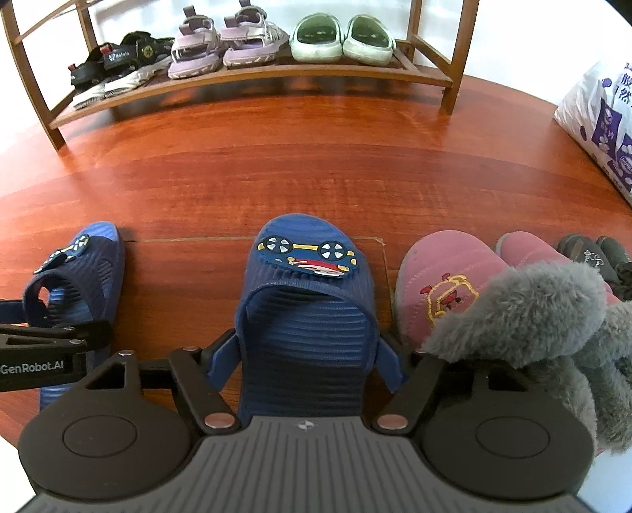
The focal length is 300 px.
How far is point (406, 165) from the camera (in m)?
0.283
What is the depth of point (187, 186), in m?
0.272
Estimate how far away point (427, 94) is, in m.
0.390
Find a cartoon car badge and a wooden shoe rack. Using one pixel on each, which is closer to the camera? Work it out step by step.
Cartoon car badge: pixel (330, 259), depth ≈ 13.6 cm
Wooden shoe rack: pixel (446, 75), depth ≈ 32.7 cm
Depths: 13.6 < 32.7
Answer: cartoon car badge
